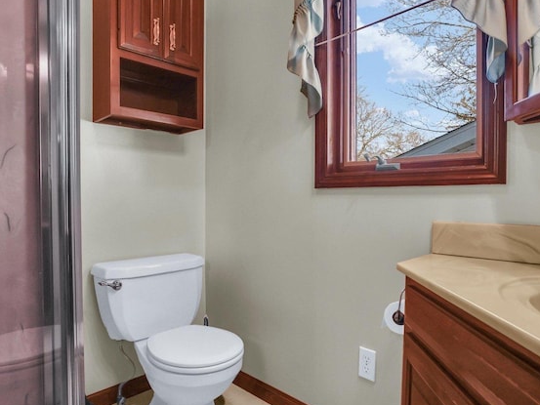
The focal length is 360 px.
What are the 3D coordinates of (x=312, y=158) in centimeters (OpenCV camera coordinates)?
(20, -20, 163)

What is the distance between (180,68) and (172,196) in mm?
705

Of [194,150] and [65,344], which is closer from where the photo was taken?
[65,344]

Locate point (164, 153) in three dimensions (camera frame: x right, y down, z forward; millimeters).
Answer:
(-598, -279, 2036)

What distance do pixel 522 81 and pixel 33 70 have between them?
149 centimetres

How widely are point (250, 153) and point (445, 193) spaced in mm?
1018

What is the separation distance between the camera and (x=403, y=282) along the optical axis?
1.35m

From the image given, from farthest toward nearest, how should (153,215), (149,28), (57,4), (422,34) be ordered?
1. (153,215)
2. (149,28)
3. (422,34)
4. (57,4)

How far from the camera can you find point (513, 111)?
1.02 m

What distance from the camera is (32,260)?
1.17m

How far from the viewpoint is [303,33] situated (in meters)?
1.46

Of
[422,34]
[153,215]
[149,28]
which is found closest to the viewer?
[422,34]

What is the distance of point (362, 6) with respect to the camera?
5.11 ft

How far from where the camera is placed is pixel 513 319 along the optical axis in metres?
0.52

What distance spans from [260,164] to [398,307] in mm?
983

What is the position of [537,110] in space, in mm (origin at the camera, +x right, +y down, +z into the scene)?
(701, -241, 907)

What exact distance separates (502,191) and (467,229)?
16cm

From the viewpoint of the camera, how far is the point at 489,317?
1.78ft

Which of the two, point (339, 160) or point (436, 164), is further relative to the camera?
point (339, 160)

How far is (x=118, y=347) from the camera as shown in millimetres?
1893

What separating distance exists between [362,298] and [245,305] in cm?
74

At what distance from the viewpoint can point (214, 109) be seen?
214 centimetres

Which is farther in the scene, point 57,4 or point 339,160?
point 339,160
